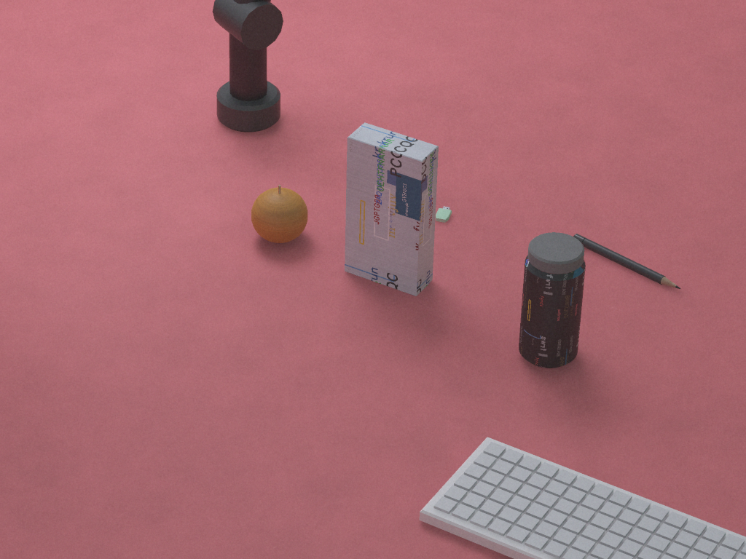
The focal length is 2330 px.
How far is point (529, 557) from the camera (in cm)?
210.4
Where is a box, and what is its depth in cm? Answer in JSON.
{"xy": [390, 208], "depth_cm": 240.6}
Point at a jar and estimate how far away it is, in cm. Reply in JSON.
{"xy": [552, 300], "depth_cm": 229.8}
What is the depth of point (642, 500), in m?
2.163
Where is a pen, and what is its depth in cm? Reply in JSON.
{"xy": [625, 261], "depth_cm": 249.8}
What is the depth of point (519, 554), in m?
2.109
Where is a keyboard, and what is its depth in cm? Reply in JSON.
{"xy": [564, 514], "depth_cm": 214.8}
